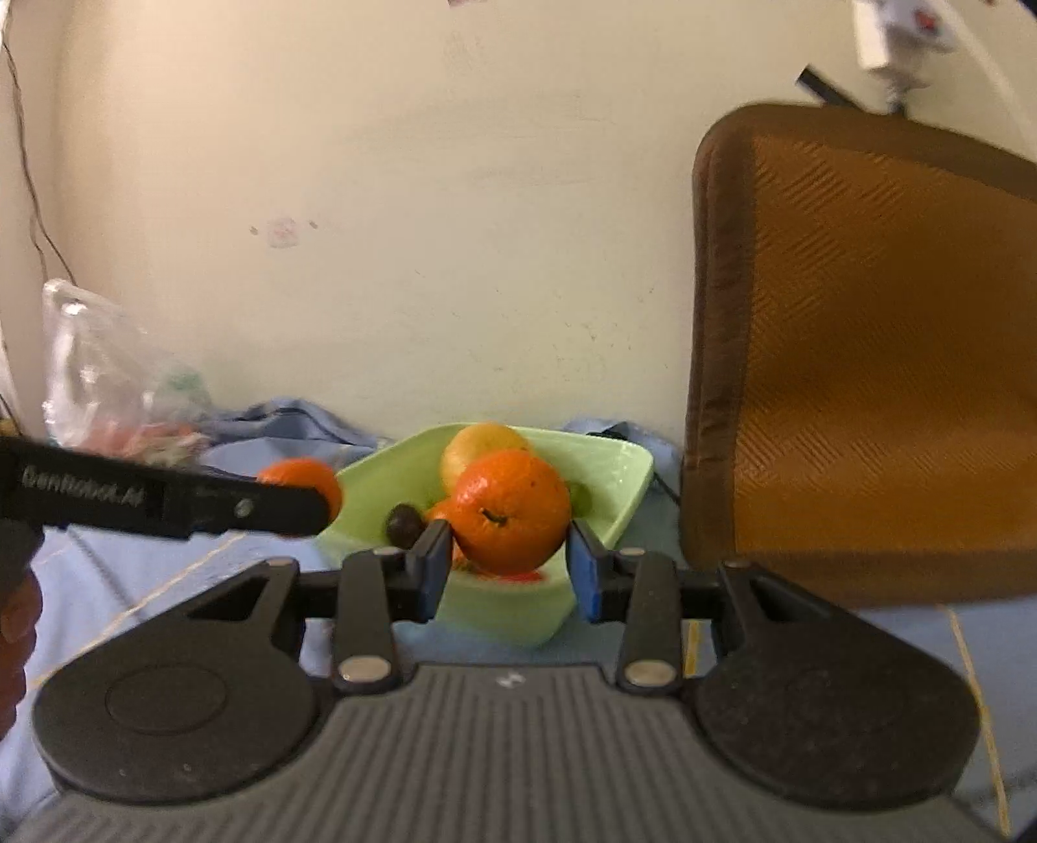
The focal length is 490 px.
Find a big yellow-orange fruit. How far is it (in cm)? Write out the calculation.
Pixel: (484, 437)
Opposite edges: (440, 470), (513, 430)
Apparent span = sqrt((513 - 440)^2 + (470 - 430)^2) = 83 px
Actual span: about 5.5 cm
Depth = focal length * actual span / apparent span = 490 * 5.5 / 83 = 32.5 cm
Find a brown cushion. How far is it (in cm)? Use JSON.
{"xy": [862, 405], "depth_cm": 27.3}
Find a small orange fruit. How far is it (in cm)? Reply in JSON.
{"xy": [300, 469], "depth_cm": 16.5}
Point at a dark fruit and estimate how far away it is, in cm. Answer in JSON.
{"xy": [405, 525], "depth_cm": 28.1}
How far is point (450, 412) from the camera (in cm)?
41.1
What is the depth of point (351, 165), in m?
0.35
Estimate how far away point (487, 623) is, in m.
0.21
